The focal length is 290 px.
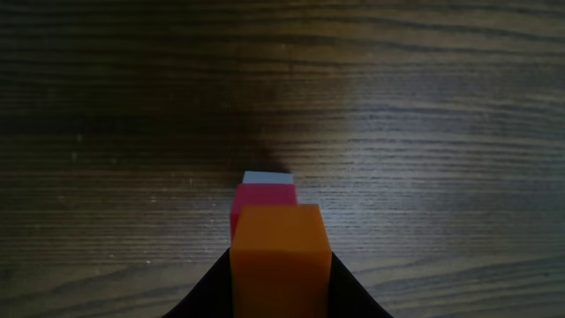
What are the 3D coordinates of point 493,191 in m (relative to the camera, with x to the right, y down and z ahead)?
(0.123, 0.018, 0.160)

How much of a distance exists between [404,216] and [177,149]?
0.13m

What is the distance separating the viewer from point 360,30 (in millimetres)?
135

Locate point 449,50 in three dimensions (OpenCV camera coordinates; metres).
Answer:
(0.084, -0.053, 0.138)

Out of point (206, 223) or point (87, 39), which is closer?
point (87, 39)

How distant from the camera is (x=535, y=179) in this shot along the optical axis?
158 mm

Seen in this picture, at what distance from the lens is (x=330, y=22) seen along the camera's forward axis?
134 mm

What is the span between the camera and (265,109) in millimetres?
145

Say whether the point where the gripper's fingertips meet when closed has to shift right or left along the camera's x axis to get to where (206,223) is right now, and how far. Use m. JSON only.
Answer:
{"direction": "left", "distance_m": 0.040}

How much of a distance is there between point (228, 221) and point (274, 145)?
5.2cm

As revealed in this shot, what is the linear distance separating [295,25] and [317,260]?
0.350 ft

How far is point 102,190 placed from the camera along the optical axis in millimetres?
157

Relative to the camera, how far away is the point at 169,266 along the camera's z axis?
0.17 metres

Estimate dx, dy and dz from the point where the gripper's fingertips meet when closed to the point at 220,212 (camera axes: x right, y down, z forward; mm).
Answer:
(-32, -6, 65)

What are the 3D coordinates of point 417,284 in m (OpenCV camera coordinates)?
(0.089, 0.079, 0.179)

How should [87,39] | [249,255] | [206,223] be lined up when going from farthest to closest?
[206,223] > [87,39] > [249,255]

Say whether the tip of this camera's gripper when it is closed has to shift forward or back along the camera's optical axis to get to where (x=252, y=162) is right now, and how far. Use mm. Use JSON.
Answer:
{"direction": "forward", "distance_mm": 57}

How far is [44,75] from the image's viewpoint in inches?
5.50

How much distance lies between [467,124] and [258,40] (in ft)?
0.38

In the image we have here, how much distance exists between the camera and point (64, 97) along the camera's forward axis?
0.468 feet

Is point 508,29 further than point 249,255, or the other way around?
point 508,29

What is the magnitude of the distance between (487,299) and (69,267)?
10.40 inches

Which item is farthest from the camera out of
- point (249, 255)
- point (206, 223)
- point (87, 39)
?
point (206, 223)

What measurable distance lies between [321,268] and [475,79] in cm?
12.9

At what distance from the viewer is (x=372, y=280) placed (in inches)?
7.00

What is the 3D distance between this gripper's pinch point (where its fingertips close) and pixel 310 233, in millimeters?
22
